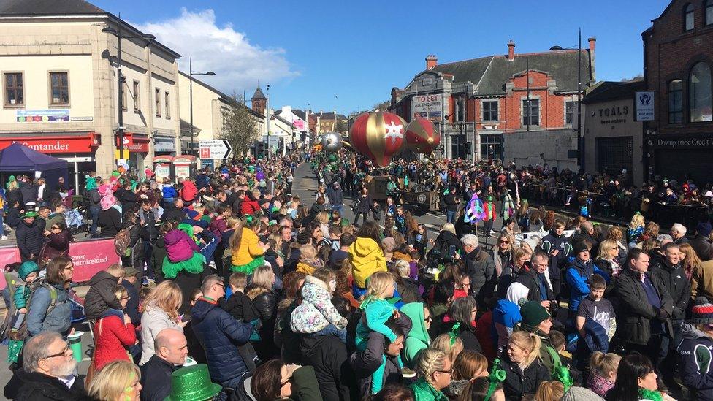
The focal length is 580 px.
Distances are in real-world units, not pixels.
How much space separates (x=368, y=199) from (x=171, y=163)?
19401 millimetres

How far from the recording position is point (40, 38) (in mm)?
27938

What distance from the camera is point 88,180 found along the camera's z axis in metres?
20.1

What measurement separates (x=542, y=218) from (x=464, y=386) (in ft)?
31.4

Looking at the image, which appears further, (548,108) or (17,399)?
(548,108)

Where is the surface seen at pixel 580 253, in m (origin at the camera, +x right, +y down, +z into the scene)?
(2.82, 0.67, 7.36)

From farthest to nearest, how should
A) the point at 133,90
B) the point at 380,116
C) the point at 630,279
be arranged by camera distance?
the point at 133,90
the point at 380,116
the point at 630,279

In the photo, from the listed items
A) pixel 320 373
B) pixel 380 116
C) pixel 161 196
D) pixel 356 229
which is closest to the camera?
pixel 320 373

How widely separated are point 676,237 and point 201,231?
26.4ft

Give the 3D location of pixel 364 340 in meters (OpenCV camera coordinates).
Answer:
(0.07, 1.11, 4.66)

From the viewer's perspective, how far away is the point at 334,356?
184 inches

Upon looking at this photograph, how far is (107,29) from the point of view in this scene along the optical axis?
23.0 metres

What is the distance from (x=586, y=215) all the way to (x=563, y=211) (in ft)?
42.7

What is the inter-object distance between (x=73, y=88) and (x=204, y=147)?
689cm

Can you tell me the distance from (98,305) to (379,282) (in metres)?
3.03

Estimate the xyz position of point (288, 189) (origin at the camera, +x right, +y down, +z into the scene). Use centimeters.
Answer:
(-342, -55, 2958)

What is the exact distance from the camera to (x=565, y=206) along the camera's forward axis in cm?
2589

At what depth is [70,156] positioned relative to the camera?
1120 inches

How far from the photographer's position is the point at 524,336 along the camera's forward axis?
454cm

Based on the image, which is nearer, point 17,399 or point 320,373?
point 17,399

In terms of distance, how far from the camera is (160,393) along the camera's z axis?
4.36 m

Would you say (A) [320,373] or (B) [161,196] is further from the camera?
(B) [161,196]

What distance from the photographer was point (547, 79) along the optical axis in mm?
57125
